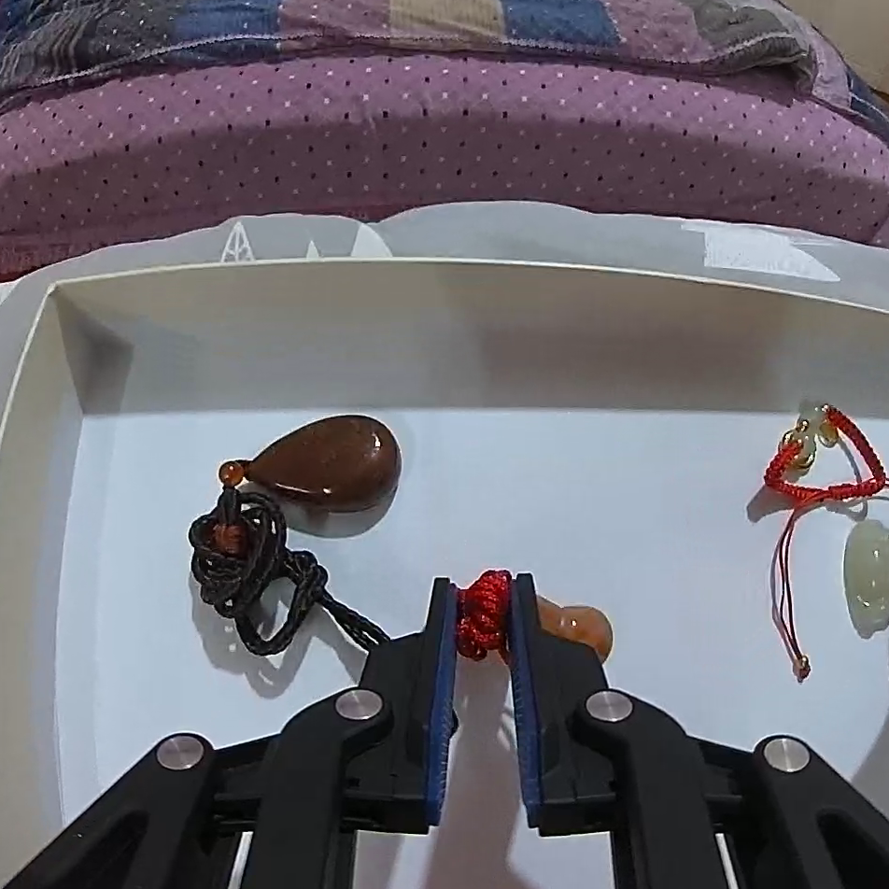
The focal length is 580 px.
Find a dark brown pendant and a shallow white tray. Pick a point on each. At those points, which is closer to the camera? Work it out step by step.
Dark brown pendant: pixel (342, 463), depth ≈ 13.6 cm
Shallow white tray: pixel (585, 426), depth ≈ 15.9 cm
Compare the depths: 13.6 < 15.9
Closer: dark brown pendant
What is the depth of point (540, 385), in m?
0.158
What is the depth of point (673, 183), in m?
0.777
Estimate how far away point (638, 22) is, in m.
0.662
